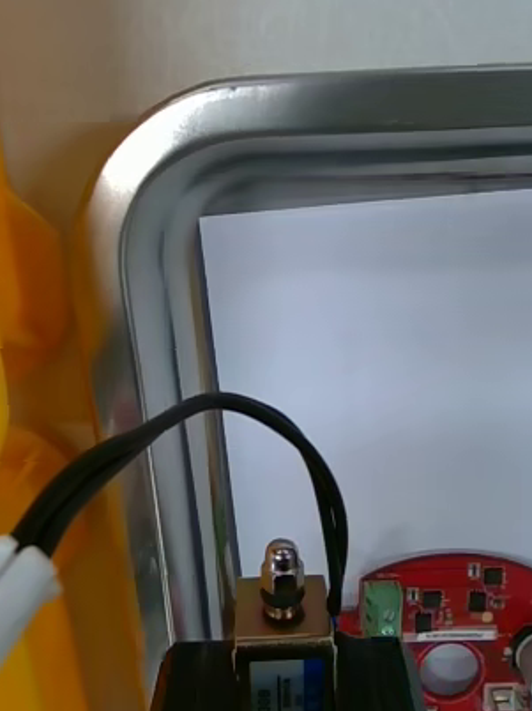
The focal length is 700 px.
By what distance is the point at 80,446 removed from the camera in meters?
0.192

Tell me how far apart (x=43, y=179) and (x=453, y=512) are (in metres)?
0.141

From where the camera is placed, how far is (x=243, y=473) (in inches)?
7.59

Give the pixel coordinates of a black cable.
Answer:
[239,411]

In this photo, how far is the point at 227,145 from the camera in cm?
14.0

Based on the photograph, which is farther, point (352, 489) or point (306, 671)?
point (352, 489)

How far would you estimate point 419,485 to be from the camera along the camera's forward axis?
0.637 ft

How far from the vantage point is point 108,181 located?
141mm

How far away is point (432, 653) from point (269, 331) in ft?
0.364

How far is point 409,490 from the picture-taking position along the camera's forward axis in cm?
19.5

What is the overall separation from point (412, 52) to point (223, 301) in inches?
2.96

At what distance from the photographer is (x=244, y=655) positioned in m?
0.094

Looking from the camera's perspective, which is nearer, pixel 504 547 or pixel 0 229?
pixel 0 229

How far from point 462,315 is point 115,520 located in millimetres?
102

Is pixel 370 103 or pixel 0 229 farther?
pixel 0 229

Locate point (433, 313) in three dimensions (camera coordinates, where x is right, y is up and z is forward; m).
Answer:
(0.043, 0.011, 0.178)

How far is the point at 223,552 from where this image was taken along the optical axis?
0.646 ft

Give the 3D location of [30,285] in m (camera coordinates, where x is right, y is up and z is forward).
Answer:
(-0.058, 0.017, 0.172)
